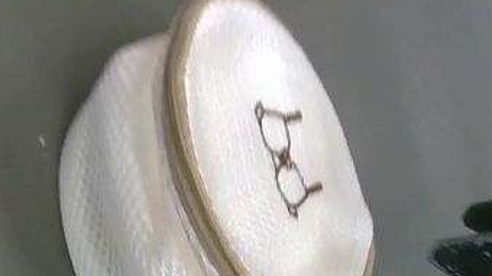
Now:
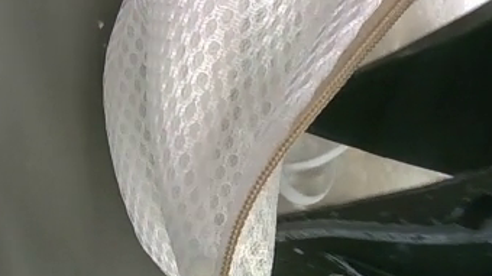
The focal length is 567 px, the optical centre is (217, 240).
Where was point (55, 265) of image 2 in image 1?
out of view
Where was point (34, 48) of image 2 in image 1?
out of view
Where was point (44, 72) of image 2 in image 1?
out of view
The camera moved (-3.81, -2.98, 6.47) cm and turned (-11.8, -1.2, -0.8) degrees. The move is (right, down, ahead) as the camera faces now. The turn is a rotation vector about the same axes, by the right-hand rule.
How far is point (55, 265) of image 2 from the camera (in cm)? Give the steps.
In image 1: out of view, so can't triangulate
Depth by eye: about 19.5 cm
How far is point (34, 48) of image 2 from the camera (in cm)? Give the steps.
In image 1: out of view, so can't triangulate
Depth by eye: about 18.7 cm
